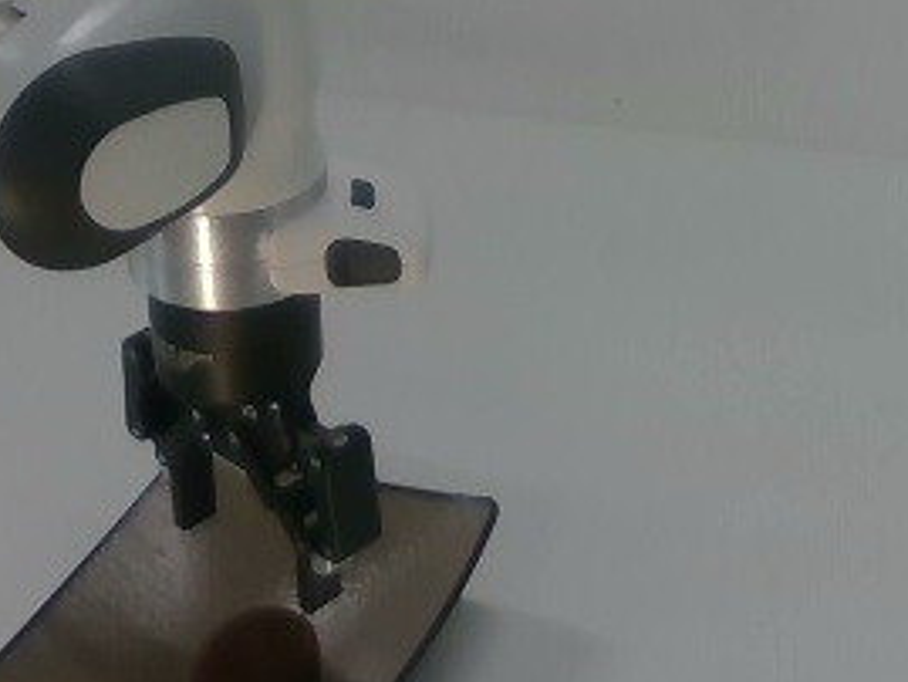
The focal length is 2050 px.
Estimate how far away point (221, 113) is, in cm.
77.6
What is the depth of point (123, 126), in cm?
73.7
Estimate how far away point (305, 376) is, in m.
0.902
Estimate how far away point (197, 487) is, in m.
0.993
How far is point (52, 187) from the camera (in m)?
0.733
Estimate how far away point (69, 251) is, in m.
0.754
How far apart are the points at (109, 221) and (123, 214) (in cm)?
0.6
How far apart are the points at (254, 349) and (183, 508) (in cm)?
15.2
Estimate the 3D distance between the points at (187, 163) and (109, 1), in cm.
6.6
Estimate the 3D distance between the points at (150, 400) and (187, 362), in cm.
10.0
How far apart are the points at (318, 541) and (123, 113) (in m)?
0.265
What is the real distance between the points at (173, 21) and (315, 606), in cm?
31.3
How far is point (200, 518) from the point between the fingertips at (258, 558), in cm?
4.2
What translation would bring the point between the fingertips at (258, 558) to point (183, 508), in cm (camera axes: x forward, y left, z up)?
1.0, 3.7, 2.3
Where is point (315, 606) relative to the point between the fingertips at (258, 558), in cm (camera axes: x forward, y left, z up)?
-3.1, -3.1, -1.7
